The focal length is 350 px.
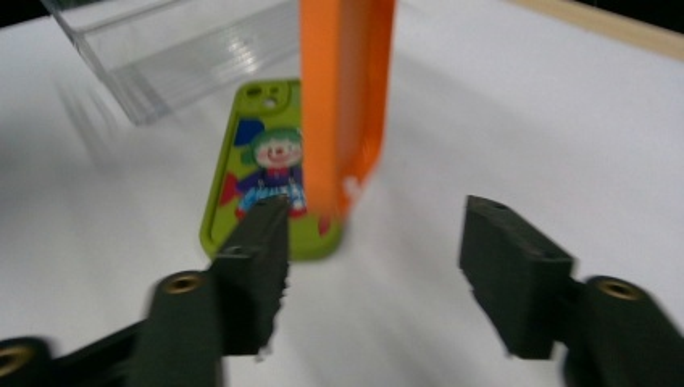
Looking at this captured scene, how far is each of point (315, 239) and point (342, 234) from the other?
0.068 feet

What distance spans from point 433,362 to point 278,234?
107mm

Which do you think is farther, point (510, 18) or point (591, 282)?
point (510, 18)

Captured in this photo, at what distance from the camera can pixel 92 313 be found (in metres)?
0.176

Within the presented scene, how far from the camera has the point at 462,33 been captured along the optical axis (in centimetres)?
32.6

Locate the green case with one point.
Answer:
(257, 176)

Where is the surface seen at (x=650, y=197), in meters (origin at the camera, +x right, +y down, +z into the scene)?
(0.177, 0.002, 0.199)

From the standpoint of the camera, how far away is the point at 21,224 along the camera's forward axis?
0.215 meters

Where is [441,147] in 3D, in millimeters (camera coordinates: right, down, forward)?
(66, -30, 233)

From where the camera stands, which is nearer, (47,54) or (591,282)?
(591,282)

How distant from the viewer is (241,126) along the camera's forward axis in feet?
0.791

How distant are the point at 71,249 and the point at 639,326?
25.1 centimetres

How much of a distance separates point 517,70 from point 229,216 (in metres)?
0.251

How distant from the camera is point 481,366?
0.150 m

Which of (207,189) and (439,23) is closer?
(207,189)

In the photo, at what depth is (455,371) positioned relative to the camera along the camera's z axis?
0.149 meters

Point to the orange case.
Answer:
(347, 97)

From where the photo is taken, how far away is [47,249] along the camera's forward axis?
0.203m

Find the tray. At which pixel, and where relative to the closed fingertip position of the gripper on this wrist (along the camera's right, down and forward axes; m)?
(184, 55), offset (-0.156, -0.136, 0.215)

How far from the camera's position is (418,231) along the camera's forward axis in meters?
0.193
